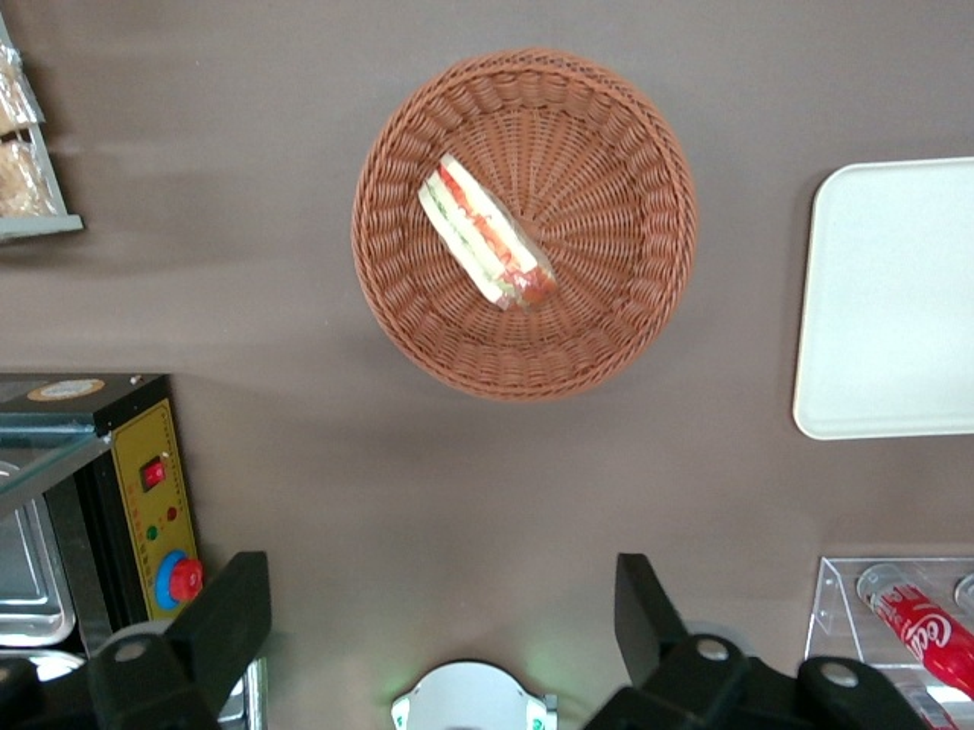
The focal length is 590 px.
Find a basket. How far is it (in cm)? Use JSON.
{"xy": [609, 304], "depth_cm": 55.9}
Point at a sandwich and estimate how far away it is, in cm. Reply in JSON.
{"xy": [487, 236], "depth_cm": 45.8}
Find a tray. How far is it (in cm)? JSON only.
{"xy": [891, 304], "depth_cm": 56.3}
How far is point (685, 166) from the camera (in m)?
0.48
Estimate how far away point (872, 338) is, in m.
0.57
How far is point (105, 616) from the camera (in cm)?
52.8
